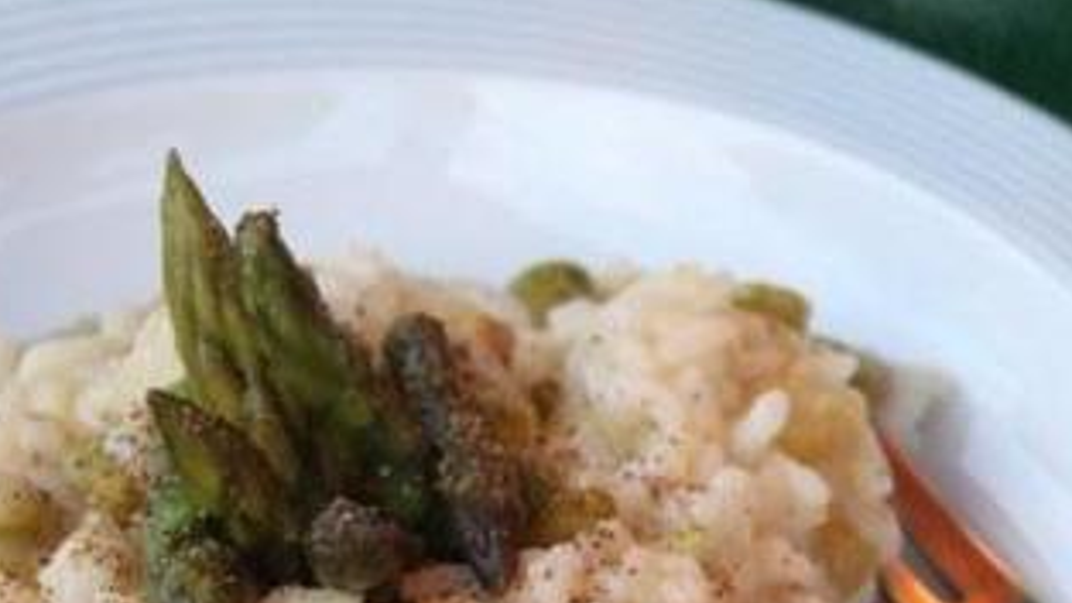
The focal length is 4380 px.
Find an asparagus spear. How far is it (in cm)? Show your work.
Pixel: (327, 382)
Edge pixels: (241, 220), (412, 525)
Span in pixels = √((412 − 241)² + (525 − 220)²) = 350 px
Real span ≈ 3.5 cm
Depth = focal length × real span ÷ span in pixels = 4380 × 3.5 ÷ 350 = 43.8 cm
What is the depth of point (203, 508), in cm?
42.1
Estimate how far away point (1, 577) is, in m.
0.426
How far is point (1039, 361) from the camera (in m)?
0.473
